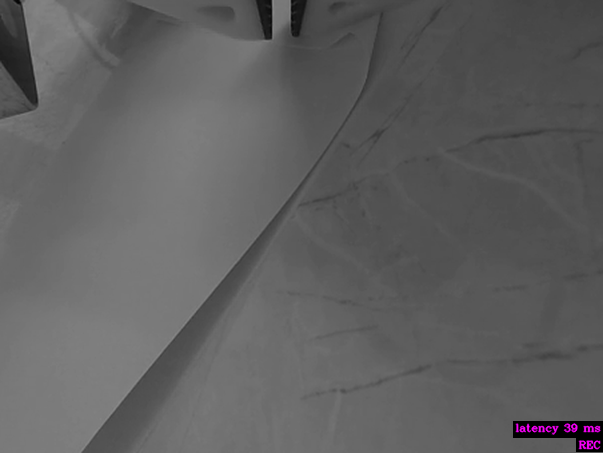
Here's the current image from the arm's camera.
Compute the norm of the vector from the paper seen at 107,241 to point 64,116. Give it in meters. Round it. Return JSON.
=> {"answer_m": 0.09}
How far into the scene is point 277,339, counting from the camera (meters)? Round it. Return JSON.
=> {"answer_m": 0.07}
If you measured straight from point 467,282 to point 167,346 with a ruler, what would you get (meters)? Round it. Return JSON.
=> {"answer_m": 0.05}
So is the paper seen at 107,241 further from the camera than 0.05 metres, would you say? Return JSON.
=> {"answer": true}
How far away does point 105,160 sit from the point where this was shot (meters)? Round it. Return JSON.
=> {"answer_m": 0.13}
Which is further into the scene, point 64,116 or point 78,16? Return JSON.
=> {"answer": "point 78,16"}
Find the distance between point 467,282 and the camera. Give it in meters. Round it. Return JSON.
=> {"answer_m": 0.05}
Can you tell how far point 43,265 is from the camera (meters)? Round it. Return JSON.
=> {"answer_m": 0.13}
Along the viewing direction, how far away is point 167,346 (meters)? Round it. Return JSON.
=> {"answer_m": 0.08}
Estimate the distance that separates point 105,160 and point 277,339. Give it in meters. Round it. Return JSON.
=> {"answer_m": 0.08}
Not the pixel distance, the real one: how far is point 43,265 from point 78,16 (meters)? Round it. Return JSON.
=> {"answer_m": 0.14}
